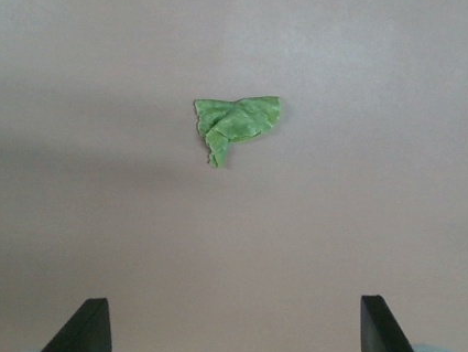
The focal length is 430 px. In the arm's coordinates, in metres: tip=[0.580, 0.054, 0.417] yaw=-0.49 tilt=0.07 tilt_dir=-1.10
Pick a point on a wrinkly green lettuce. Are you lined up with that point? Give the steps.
Wrinkly green lettuce: at (235, 125)
Spot straight below the gripper: (234, 143)
Offset right in the picture: about 0.000 m
Offset up in the picture: about 0.025 m
Picture right, in the arm's axes = (cos(yaw), sin(yaw)) = (cos(-0.49), sin(-0.49)) = (0.882, -0.471)
Picture up, in the arm's axes = (-sin(yaw), cos(yaw)) = (0.471, 0.882)
Move = offset right * picture right + offset up * picture up = 0.000 * (0.882, -0.471) + 0.025 * (0.471, 0.882) = (0.012, 0.022) m
Target = tip + move = (0.580, 0.054) + (0.012, 0.022) = (0.592, 0.076) m
Distance to move = sqrt(0.012^2 + 0.022^2) = 0.025 m
Lined up (within 0.02 m)? 0.025 >= 0.02, so no
